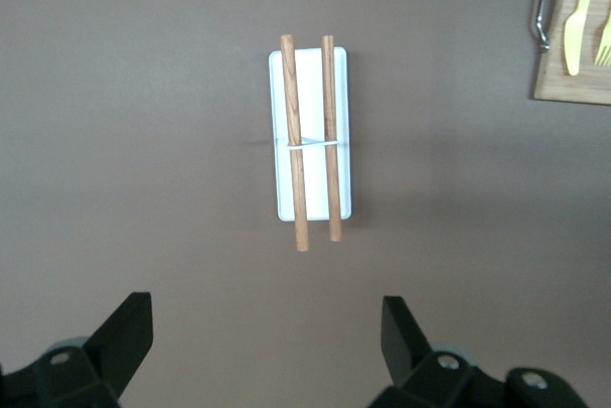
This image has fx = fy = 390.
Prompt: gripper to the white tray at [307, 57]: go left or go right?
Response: right

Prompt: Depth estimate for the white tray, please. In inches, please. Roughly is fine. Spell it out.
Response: twenty-one inches

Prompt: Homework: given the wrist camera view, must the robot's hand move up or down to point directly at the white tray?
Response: up

